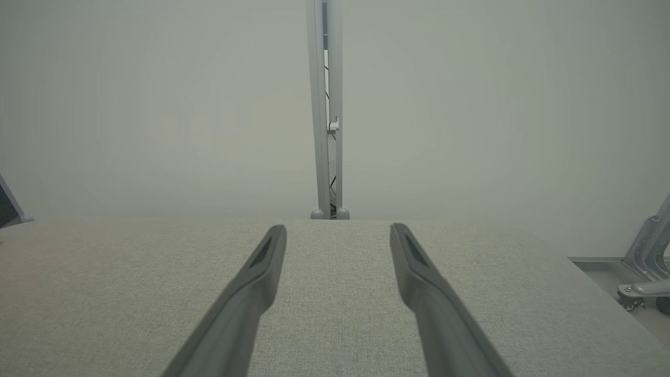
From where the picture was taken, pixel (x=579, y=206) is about 71 cm away.
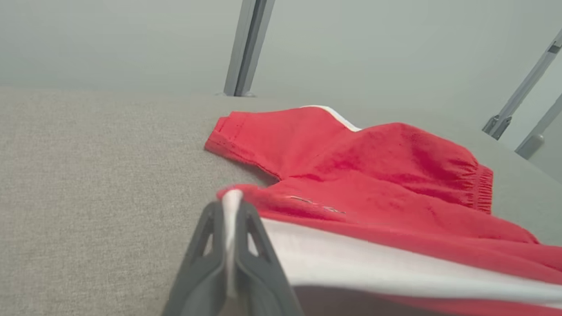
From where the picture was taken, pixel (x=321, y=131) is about 39 cm away.
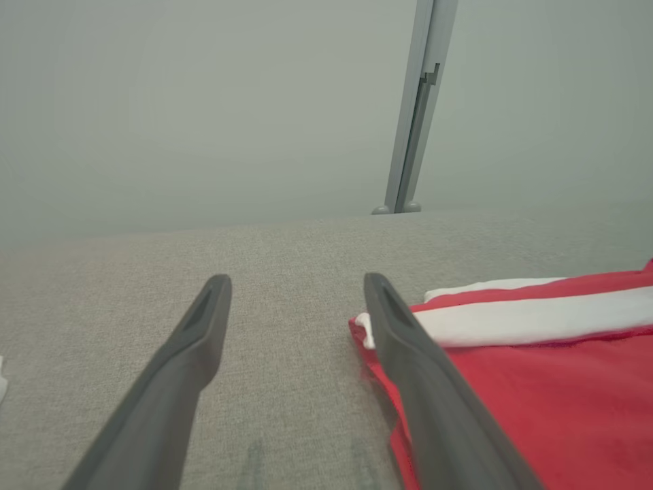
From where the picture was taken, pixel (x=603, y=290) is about 23 cm away.
